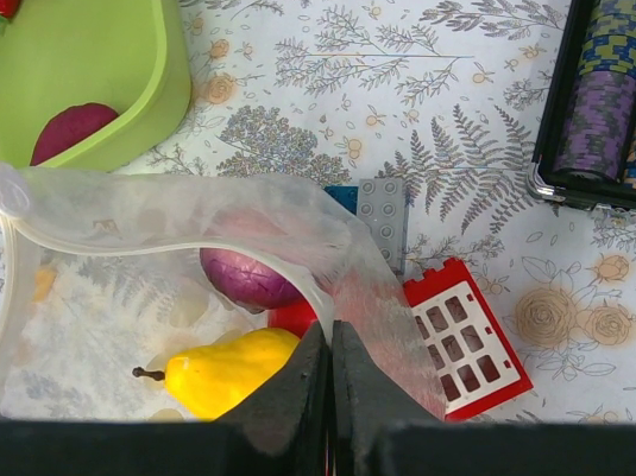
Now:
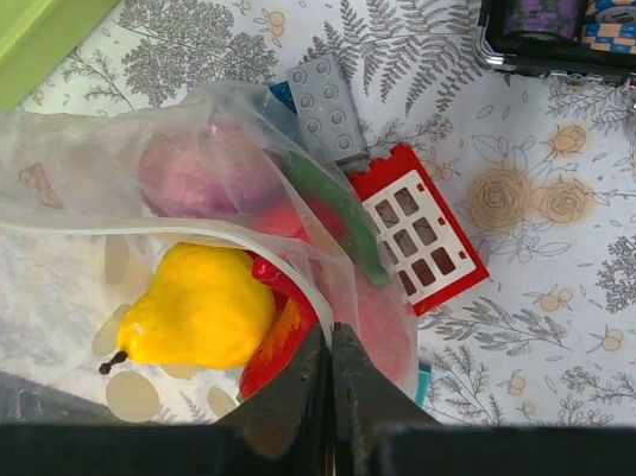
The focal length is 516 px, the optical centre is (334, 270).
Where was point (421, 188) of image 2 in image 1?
[470, 298]
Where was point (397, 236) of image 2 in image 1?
[445, 342]
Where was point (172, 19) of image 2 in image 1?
[265, 138]
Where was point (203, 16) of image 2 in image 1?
[292, 137]
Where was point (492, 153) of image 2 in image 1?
[540, 274]
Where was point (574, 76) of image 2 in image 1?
[618, 210]
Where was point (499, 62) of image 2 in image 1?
[550, 193]
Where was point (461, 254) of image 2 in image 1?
[506, 363]
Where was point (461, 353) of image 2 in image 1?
hidden
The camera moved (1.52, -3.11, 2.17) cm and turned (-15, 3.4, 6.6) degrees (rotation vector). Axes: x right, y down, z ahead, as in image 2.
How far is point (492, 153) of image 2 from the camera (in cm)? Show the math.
In image 1: (540, 274)
Lens distortion: small
Without the rotation = (540, 274) rotated by (15, -3.4, -6.6) degrees = (504, 115)
Disparity in y = 115 − 153 = -38 px
Pixels from centre = 115 − 270 = -155 px
Depth = (focal length × move down − pixels from centre × move ahead) ÷ disparity = (516 × (-3.11) − (-155) × 2.17) ÷ (-38) = (-1604.76 − (-336.35)) ÷ (-38) = -1268.41 ÷ (-38) = 33.4 cm
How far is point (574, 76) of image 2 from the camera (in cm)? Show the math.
In image 1: (618, 210)
Lens distortion: small
Without the rotation = (618, 210) rotated by (15, -3.4, -6.6) degrees = (582, 37)
Disparity in y = 37 − 76 = -39 px
Pixels from centre = 37 − 270 = -233 px
Depth = (focal length × move down − pixels from centre × move ahead) ÷ disparity = (516 × (-3.11) − (-233) × 2.17) ÷ (-39) = (-1604.76 − (-505.61)) ÷ (-39) = -1099.15 ÷ (-39) = 28.2 cm
